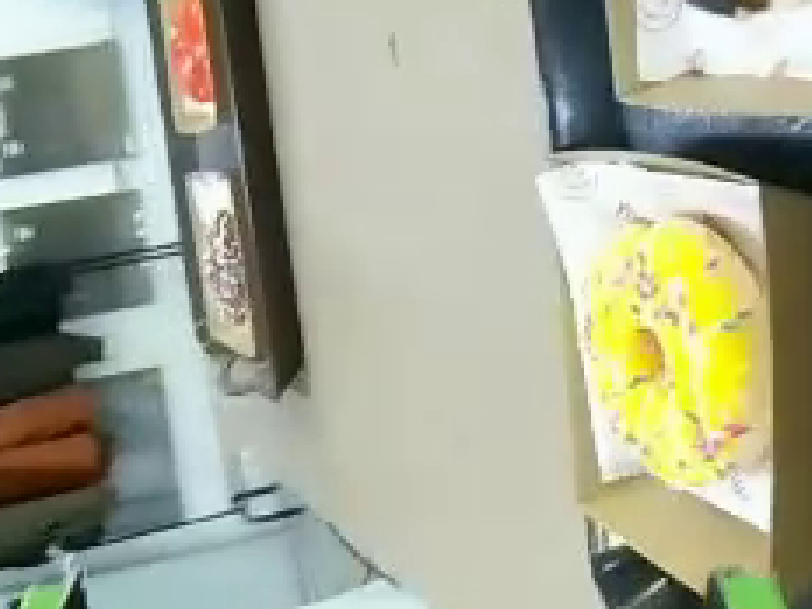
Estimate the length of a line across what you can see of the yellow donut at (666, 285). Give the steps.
True span ≈ 9.1 cm
Opposite edges: (667, 481), (674, 218)
Span in the image = √((674 − 667)² + (481 − 218)²) = 263 px
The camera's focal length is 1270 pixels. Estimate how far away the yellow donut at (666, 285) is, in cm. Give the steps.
Depth = focal length × true span ÷ span in the image = 1270 × 9.1 ÷ 263 = 43.9 cm
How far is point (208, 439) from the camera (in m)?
4.60
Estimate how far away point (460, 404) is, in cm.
70.0
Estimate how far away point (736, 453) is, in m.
0.39
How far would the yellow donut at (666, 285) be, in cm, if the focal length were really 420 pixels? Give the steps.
Depth = focal length × true span ÷ span in the image = 420 × 9.1 ÷ 263 = 14.5 cm
